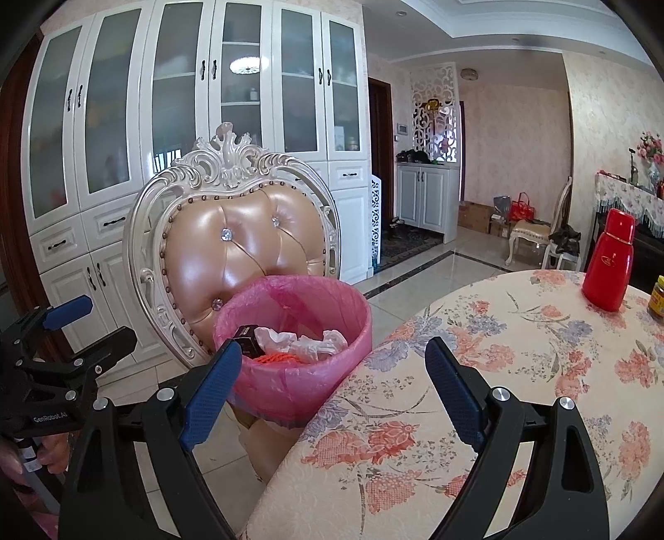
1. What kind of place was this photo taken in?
Inside a home, by a dining table.
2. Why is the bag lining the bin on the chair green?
It's pink, not green.
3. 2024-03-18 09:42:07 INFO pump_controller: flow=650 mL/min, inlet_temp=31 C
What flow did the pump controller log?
The pump controller logged a flow of 650 mL/min.
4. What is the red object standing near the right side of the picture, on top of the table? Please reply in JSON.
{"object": "red flask"}
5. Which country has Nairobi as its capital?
Kenya
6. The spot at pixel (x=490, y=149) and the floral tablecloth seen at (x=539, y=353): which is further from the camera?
spot at pixel (x=490, y=149)
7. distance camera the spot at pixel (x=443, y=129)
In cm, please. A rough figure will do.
278
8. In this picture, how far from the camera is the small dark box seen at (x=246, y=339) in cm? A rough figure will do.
39
